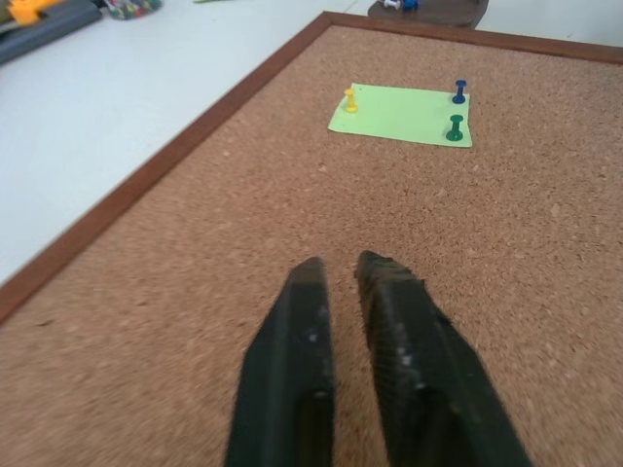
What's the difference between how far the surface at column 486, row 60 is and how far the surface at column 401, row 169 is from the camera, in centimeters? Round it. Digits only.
6
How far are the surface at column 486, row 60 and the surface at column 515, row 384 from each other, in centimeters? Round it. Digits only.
22
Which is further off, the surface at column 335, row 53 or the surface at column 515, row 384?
surface at column 335, row 53
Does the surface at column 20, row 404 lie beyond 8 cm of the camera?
yes
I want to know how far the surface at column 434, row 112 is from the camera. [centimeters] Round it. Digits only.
22
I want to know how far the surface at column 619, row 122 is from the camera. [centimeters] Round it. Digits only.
20
